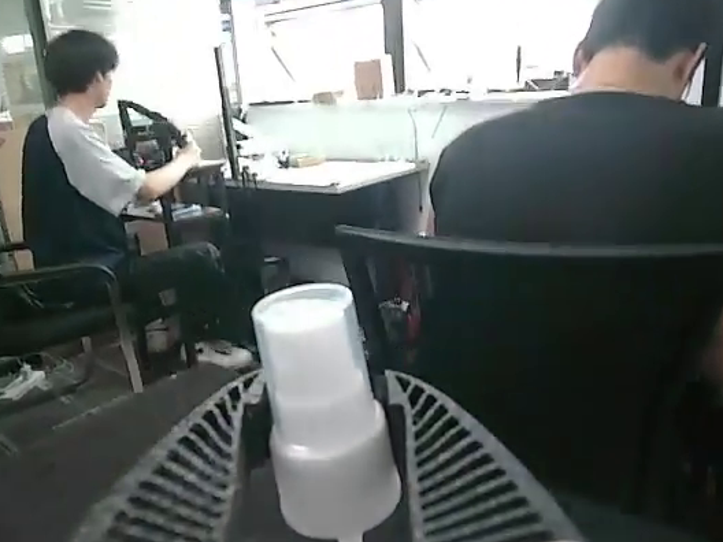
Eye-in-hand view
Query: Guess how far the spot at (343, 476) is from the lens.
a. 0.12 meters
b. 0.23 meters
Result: a
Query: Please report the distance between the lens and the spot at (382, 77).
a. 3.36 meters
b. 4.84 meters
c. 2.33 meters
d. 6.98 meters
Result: c
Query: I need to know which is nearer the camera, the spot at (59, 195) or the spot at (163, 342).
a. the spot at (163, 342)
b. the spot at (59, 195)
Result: b
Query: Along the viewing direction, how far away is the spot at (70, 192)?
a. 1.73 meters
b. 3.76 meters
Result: a
